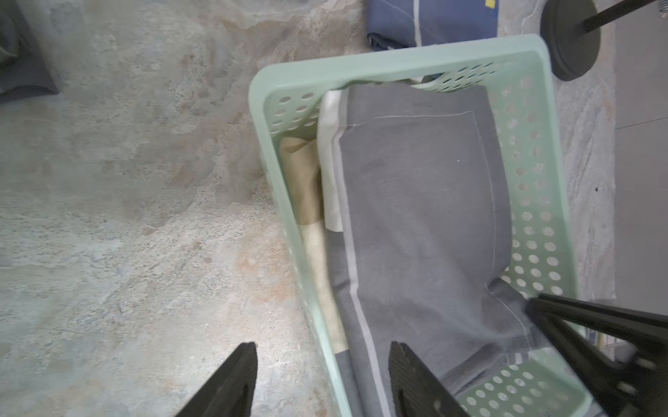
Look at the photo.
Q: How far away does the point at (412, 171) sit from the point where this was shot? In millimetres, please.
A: 181 mm, roughly.
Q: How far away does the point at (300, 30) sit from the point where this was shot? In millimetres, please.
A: 203 mm, roughly.
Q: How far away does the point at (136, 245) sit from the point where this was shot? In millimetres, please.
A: 168 mm, roughly.
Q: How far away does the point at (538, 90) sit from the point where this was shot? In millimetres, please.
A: 199 mm, roughly.
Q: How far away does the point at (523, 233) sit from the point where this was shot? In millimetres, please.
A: 244 mm, roughly.
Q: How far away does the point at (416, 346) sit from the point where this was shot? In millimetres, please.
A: 197 mm, roughly.
